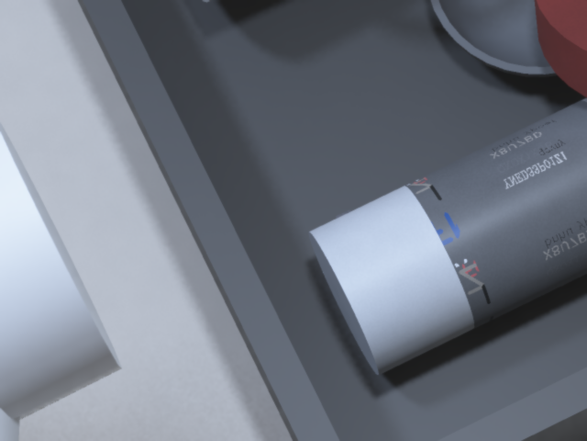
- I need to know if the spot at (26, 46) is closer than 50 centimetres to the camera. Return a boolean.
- False
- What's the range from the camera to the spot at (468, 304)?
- About 78.7 centimetres.
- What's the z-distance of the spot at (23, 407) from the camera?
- About 50.8 centimetres.
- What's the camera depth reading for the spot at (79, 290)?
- About 49.9 centimetres.
